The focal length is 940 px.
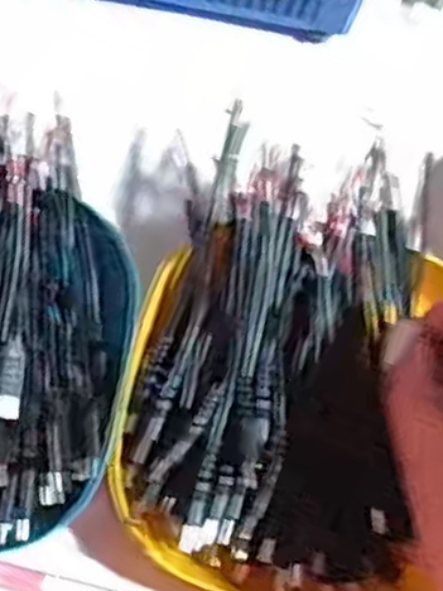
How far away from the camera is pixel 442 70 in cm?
42.9

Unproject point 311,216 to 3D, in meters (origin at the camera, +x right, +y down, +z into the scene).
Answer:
(0.033, -0.030, 0.358)

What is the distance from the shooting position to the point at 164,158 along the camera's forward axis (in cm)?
40.3

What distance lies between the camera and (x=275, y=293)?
1.145 ft

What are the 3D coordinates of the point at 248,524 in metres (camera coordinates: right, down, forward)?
(0.009, 0.079, 0.324)

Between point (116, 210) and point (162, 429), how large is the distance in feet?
0.333

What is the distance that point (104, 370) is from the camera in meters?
0.351

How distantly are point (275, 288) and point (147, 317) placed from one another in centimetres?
4.9

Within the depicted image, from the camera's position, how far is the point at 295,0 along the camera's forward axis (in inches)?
15.56

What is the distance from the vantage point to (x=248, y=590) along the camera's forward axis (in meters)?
0.339

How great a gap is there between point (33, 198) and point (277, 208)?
9.2cm

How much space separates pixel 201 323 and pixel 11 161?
0.095 m

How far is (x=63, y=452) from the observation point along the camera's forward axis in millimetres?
336

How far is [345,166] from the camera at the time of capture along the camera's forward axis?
14.22 inches

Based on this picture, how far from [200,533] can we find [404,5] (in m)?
0.255

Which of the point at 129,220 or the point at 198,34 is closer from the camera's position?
the point at 129,220

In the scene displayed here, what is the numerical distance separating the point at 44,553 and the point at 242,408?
97 millimetres

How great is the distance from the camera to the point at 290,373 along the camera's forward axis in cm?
34.5

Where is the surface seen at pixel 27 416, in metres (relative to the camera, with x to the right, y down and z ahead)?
(-0.071, 0.044, 0.339)
